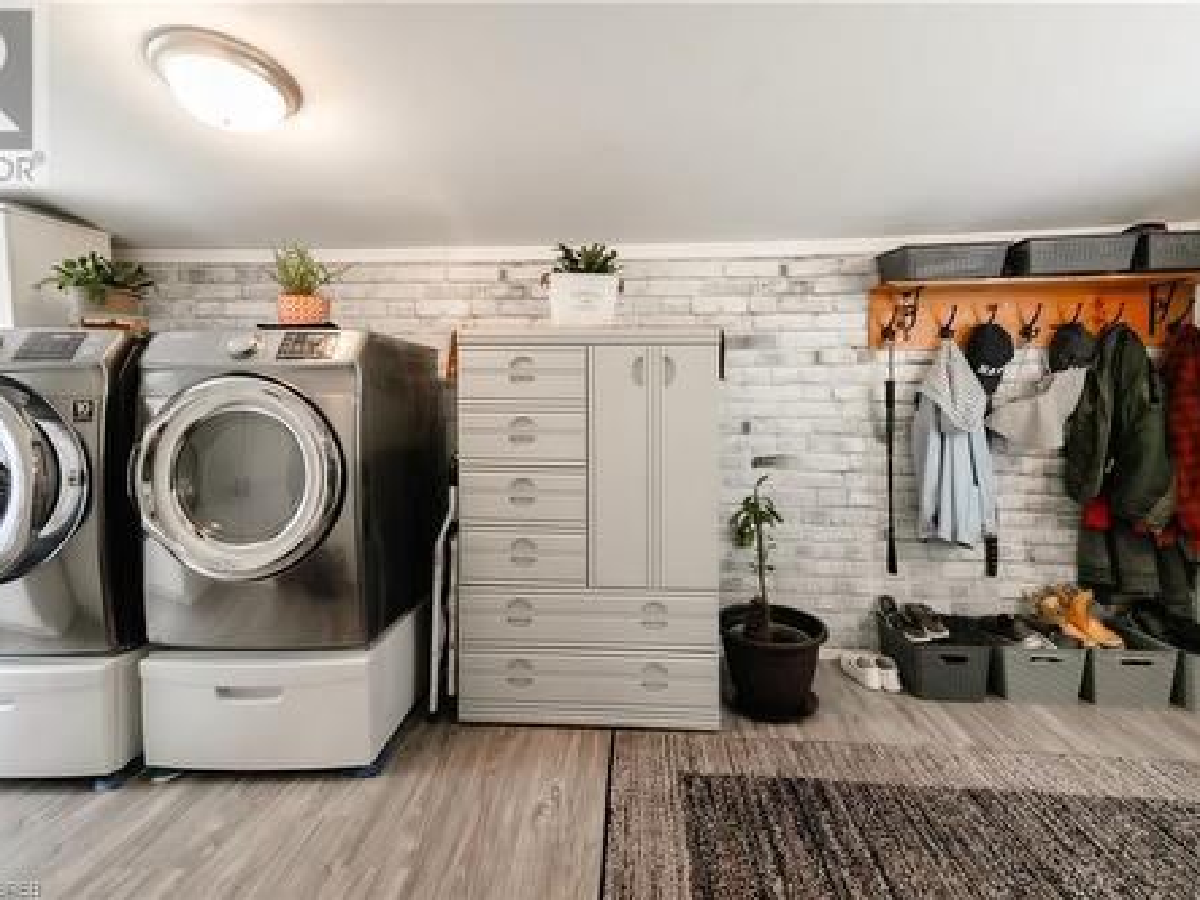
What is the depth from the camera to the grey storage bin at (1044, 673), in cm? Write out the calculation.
Edges: (992, 672), (1084, 677)
Real size across the line of sight ≈ 35.7 cm
Size in pixels = √((1084 - 992)² + (677 - 672)²) = 92 px
Focal length ≈ 560 px
Distance from the camera = focal length · real size / size in pixels = 560 · 35.7 / 92 = 217.3 cm
